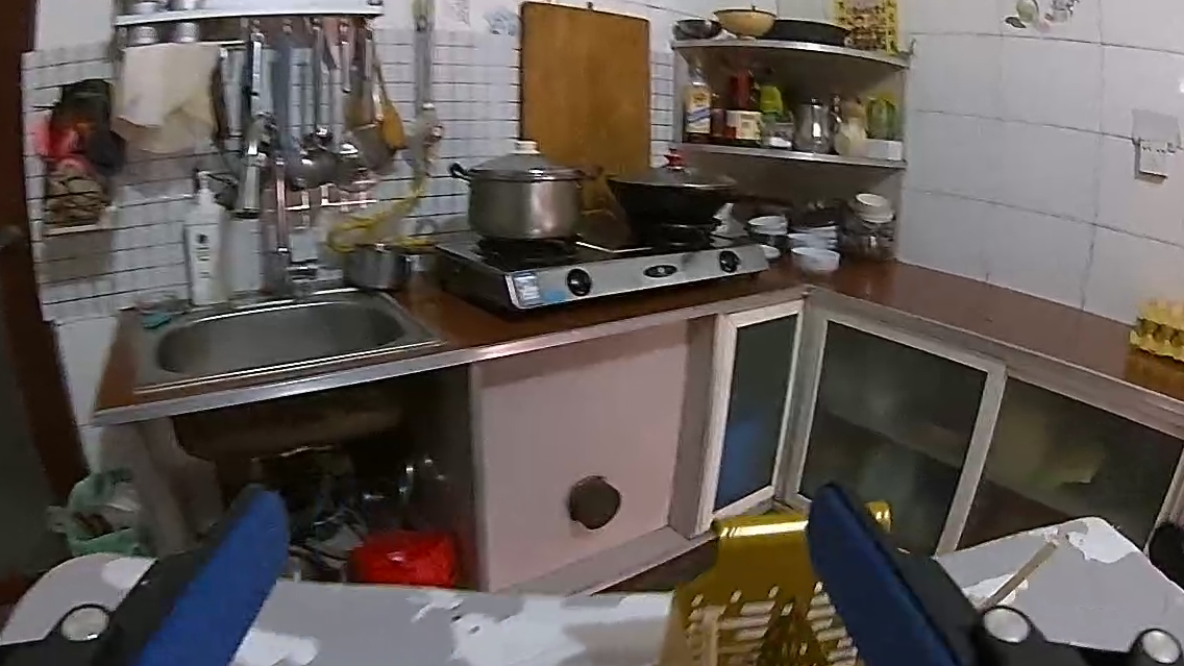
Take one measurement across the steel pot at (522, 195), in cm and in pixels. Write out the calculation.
Actual size ≈ 22.7 cm
Opposite edges: (470, 191), (581, 191)
Size in the image = 581 − 470 = 111 px
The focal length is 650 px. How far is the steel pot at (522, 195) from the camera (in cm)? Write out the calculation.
Depth = focal length × actual size ÷ size in the image = 650 × 22.7 ÷ 111 = 132.9 cm
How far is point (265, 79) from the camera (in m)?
1.240
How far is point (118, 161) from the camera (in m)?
1.081
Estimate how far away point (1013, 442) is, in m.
1.102
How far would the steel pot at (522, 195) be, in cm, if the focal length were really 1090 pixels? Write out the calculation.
Depth = focal length × actual size ÷ size in the image = 1090 × 22.7 ÷ 111 = 222.9 cm
